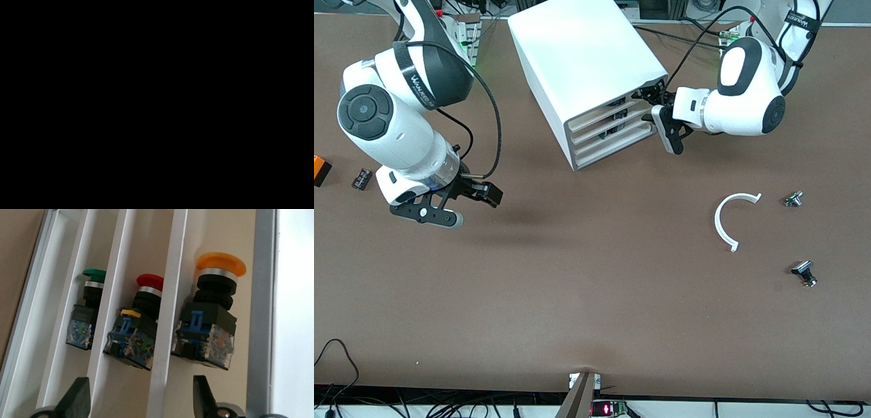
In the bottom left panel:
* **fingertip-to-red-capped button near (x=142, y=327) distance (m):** 0.056
